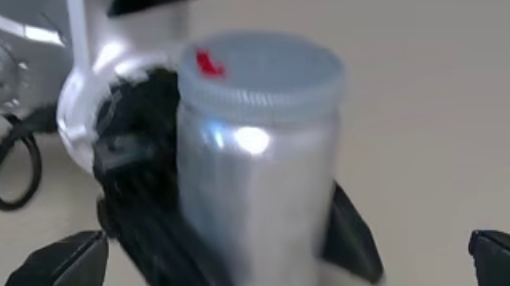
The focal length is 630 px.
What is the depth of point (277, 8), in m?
0.70
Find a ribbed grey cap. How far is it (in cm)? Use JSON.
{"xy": [250, 77], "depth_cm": 18.2}
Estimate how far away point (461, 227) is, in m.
0.40
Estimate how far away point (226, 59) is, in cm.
18.9
